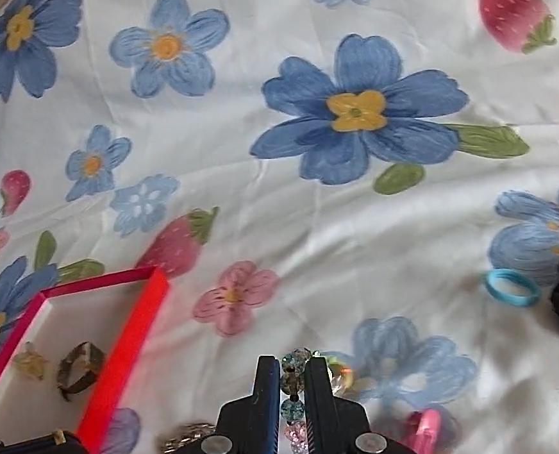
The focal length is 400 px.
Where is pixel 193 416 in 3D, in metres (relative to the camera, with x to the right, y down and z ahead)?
(-0.062, 0.133, 0.253)

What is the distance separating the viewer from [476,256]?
271 mm

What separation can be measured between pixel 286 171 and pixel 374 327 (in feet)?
0.81

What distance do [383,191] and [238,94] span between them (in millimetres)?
287

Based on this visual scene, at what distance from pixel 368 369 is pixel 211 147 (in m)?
0.41

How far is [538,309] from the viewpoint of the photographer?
8.46 inches

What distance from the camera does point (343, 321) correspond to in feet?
0.91

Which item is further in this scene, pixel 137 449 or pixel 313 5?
pixel 313 5

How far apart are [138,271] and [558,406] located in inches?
15.13

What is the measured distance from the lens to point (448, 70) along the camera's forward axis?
48.2 cm

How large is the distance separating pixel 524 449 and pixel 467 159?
296 millimetres

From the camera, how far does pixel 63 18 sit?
1.671 feet

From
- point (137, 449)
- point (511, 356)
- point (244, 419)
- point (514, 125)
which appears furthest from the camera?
point (514, 125)

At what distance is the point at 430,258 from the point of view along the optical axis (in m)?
0.29

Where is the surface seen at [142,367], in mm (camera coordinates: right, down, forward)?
(-119, 118, 310)

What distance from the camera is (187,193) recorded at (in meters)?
0.51

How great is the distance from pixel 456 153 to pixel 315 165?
0.534ft

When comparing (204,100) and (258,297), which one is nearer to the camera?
(258,297)

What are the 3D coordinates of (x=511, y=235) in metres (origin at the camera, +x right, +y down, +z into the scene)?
(0.183, 0.003, 0.275)

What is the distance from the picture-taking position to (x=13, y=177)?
67.8 centimetres

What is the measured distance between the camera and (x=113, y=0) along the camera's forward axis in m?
0.50

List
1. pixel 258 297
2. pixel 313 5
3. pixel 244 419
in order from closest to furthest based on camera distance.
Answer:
pixel 244 419 < pixel 258 297 < pixel 313 5

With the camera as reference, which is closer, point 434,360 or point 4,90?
point 434,360
